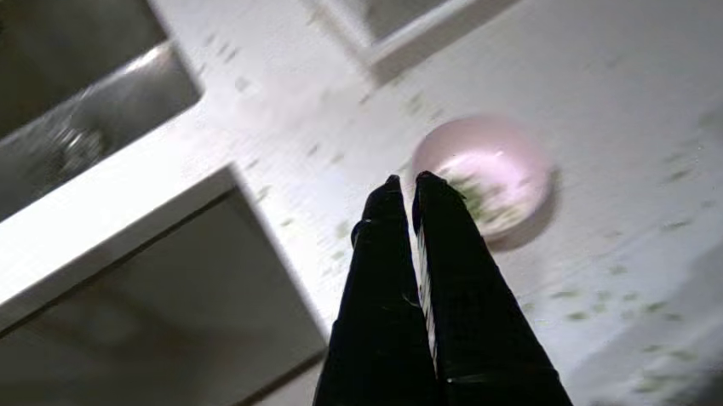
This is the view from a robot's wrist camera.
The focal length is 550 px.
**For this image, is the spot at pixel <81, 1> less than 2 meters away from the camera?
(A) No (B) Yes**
B

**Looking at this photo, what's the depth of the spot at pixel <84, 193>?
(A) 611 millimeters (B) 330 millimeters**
A

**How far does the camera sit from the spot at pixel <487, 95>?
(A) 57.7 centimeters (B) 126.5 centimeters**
A

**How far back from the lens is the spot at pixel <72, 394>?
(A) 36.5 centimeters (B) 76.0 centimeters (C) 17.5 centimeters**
B

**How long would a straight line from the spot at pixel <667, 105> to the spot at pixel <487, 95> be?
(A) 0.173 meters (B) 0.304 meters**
A

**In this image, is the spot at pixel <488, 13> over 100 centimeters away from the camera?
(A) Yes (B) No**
B

